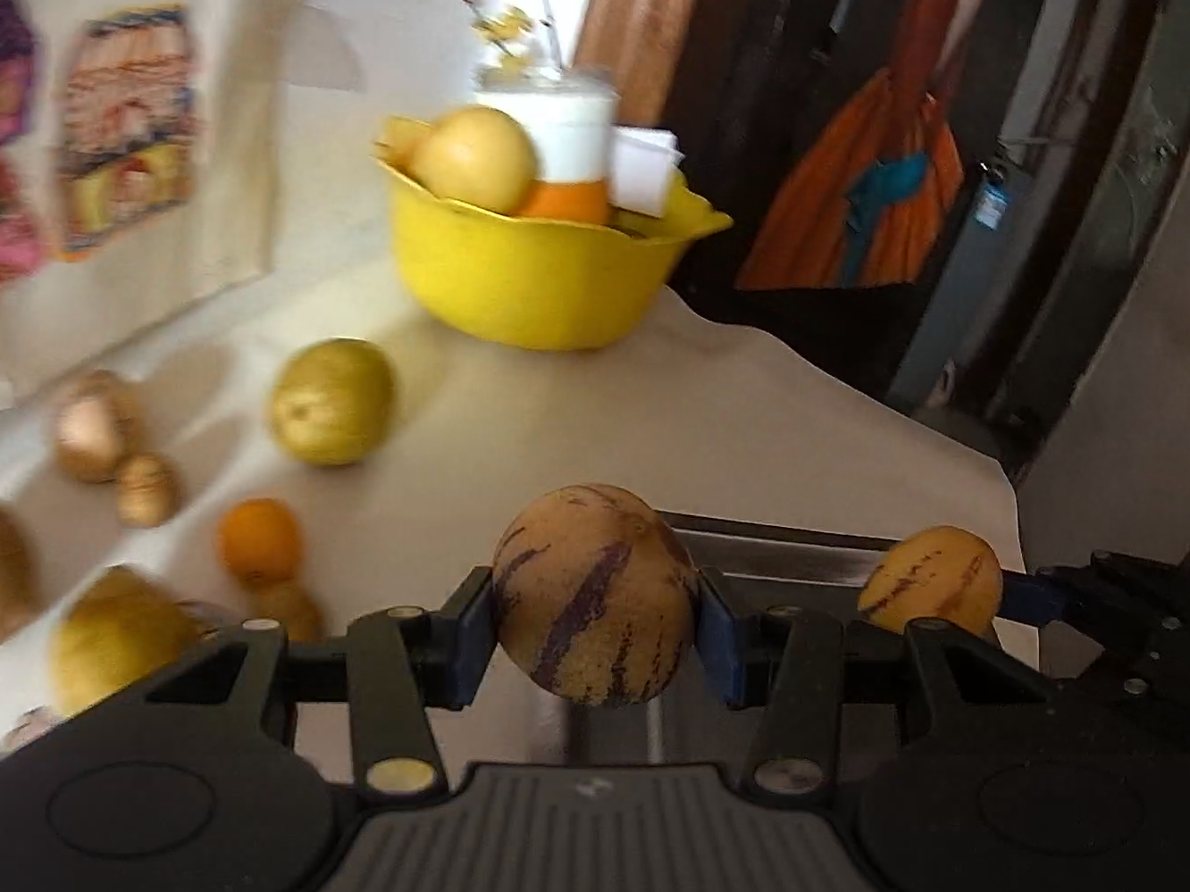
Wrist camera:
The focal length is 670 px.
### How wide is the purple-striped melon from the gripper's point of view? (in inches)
My estimate is 1.6 in.

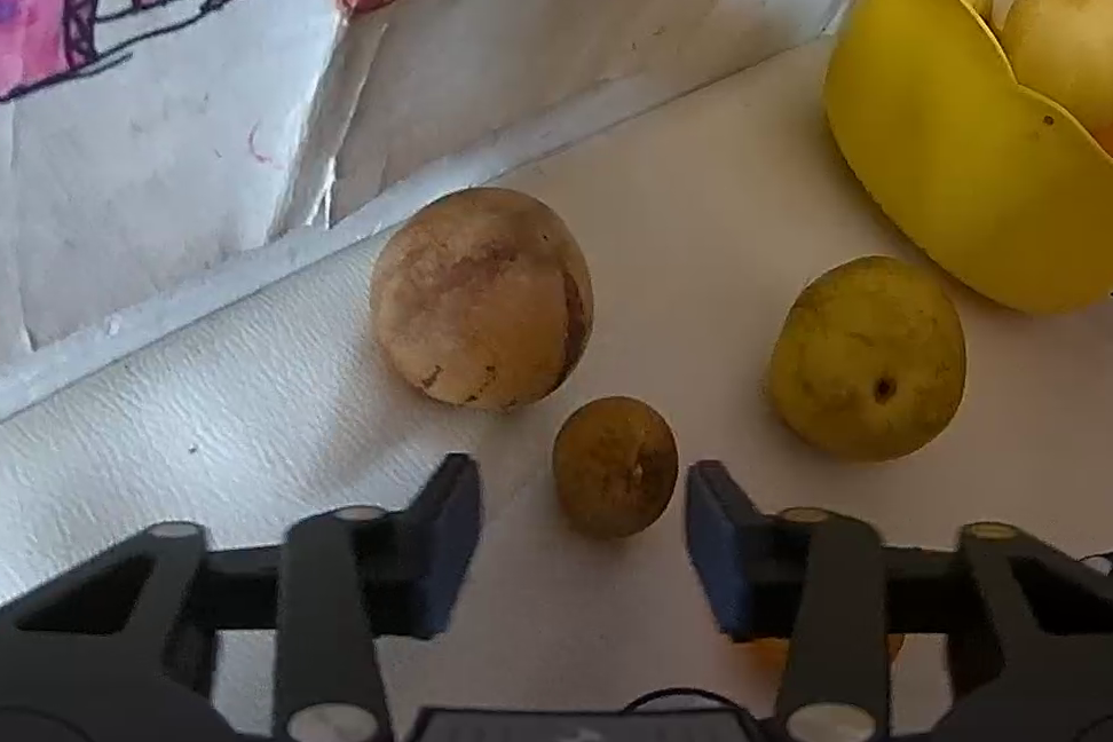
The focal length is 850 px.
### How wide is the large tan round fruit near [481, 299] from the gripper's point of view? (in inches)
My estimate is 1.8 in.

